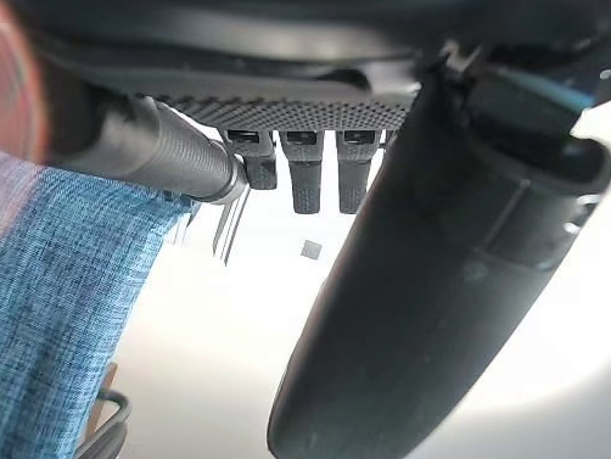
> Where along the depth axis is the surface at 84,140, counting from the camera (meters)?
0.076 m
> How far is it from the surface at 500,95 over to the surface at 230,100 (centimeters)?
5.5 cm
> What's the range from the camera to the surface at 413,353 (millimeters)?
68 mm
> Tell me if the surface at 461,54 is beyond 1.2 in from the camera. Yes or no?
yes
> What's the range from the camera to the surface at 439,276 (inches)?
2.3 in
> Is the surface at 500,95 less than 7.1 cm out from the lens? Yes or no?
yes
